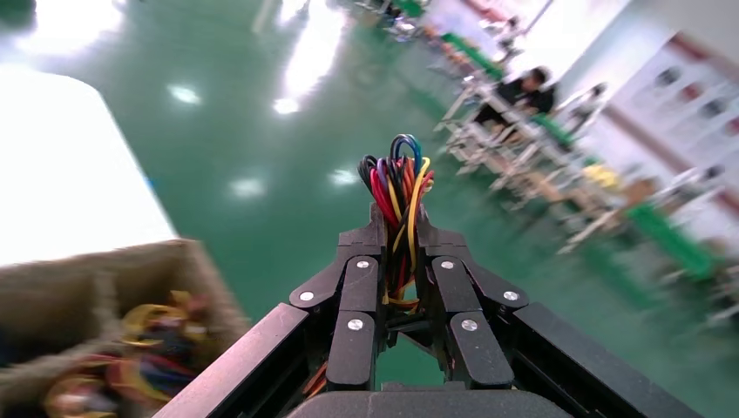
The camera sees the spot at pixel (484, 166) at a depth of 11.6 feet.
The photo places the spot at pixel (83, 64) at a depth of 6.5 feet.
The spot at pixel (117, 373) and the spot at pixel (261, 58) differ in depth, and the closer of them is the spot at pixel (117, 373).
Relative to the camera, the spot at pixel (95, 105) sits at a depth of 2.9 feet.
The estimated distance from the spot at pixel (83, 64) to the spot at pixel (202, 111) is 2.0 feet.
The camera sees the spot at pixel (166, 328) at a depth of 1.1 feet.
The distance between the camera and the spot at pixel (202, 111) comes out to 7.4 feet.
